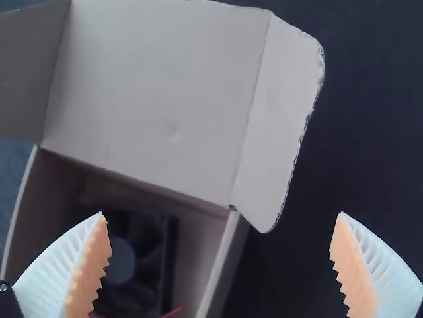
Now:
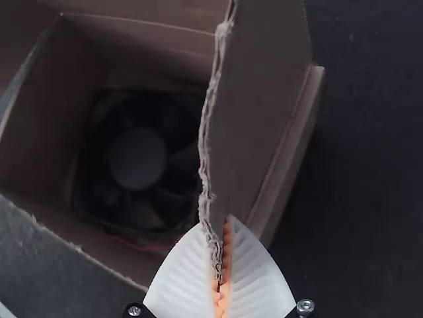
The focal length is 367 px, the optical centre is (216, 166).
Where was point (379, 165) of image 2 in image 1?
[305, 252]
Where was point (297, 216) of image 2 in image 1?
[238, 297]
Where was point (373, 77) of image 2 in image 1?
[299, 182]
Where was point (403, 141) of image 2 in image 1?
[325, 231]
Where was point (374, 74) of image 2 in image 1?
[299, 179]
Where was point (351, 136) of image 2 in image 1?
[280, 231]
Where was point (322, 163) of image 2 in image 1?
[257, 255]
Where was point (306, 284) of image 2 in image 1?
out of view
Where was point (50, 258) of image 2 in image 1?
out of view
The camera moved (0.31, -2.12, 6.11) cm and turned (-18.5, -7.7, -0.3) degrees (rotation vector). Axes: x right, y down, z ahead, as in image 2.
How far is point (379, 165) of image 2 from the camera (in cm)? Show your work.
Same point in image 1: (305, 252)
Lens distortion: too large to triangulate
Estimated depth ≈ 22.6 cm
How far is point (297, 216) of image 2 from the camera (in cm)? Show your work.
Same point in image 1: (238, 297)
Lens distortion: too large to triangulate
Estimated depth ≈ 24.6 cm
